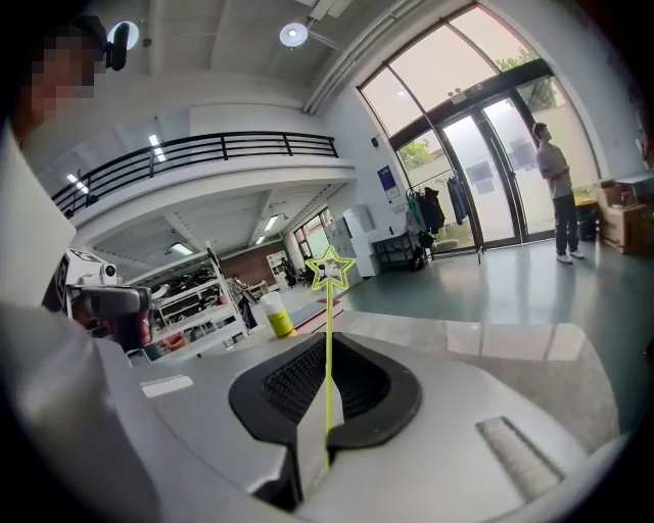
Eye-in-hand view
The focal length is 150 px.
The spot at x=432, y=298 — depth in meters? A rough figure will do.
1.6 metres

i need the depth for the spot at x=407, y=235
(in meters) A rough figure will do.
2.8 metres

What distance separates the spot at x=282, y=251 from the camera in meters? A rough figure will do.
6.0 metres

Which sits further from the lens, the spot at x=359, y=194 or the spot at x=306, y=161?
The spot at x=359, y=194

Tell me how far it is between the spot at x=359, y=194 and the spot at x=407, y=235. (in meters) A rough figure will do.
1.5 metres

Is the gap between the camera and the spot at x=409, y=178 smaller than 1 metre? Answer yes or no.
No

